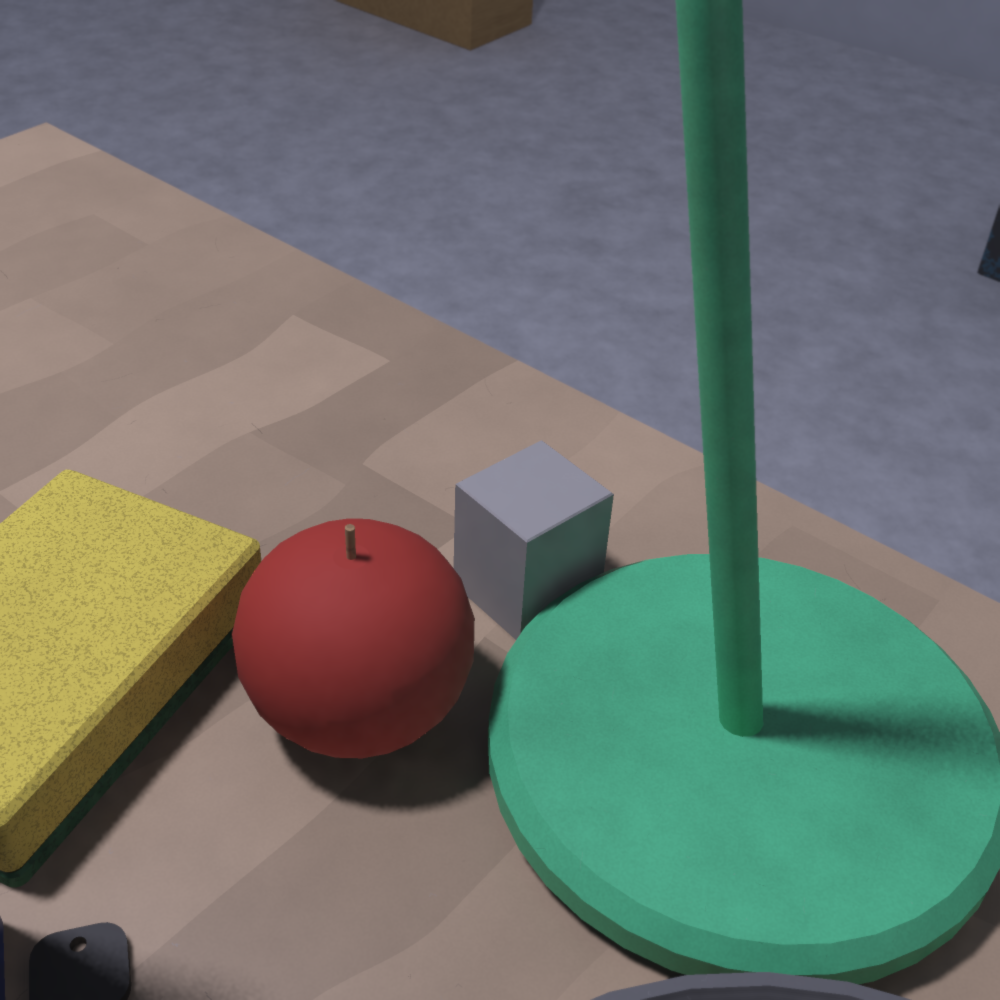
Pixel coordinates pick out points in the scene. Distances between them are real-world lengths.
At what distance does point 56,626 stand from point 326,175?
2.127 meters

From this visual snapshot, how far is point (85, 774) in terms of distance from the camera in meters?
0.331

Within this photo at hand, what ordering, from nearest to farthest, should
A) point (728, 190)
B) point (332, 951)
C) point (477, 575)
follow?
point (728, 190) → point (332, 951) → point (477, 575)

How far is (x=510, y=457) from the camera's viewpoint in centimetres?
39.0

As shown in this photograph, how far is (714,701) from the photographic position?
1.158ft

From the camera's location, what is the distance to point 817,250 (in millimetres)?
2232

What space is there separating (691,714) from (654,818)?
36 millimetres

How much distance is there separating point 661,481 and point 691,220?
0.673 feet

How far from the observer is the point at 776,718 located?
34.9 cm

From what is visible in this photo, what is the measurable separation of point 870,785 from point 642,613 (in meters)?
0.081

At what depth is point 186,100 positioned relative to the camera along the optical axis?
2587 mm

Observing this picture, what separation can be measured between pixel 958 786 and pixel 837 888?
0.049 meters

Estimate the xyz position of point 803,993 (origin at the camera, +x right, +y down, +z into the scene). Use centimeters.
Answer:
(6.3, 10.2, 26.3)

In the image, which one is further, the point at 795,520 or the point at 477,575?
the point at 795,520

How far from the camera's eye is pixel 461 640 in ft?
1.099

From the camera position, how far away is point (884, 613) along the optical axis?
38.1 cm

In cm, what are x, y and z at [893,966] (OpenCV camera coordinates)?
(9.4, 11.2, 30.5)

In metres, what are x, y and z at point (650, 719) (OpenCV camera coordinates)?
(0.041, 0.060, 0.347)

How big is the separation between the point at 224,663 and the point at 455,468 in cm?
11.5

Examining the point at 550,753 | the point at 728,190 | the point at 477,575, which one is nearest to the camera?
the point at 728,190

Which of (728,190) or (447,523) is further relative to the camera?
(447,523)

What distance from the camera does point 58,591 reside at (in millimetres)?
360
